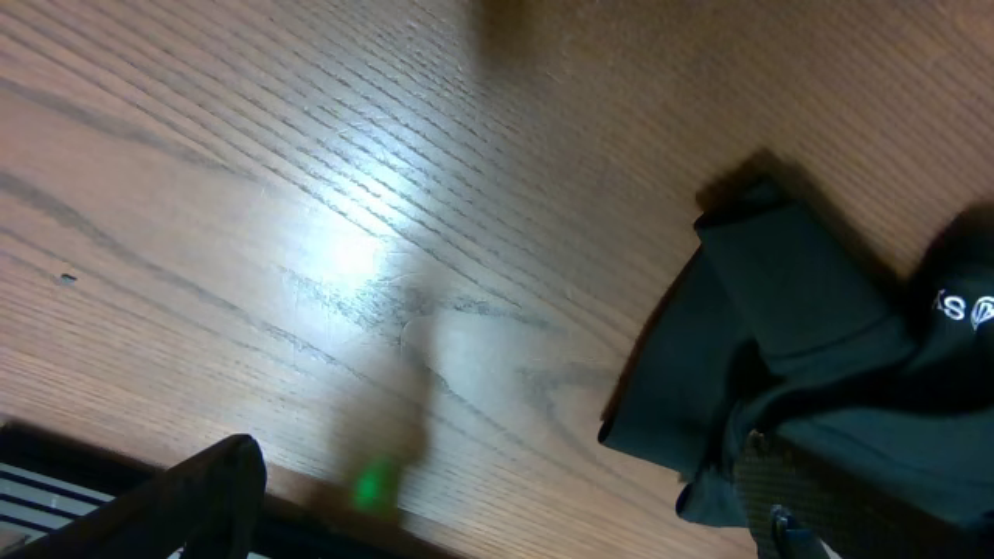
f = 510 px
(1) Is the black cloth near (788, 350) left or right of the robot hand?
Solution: Right.
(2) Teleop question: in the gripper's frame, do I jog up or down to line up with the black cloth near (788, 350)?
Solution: Down.
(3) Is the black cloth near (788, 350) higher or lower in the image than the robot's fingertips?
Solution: Higher.
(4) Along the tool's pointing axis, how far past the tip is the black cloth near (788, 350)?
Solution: Approx. 3.9 in.
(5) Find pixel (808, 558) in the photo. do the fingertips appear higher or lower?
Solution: Higher.
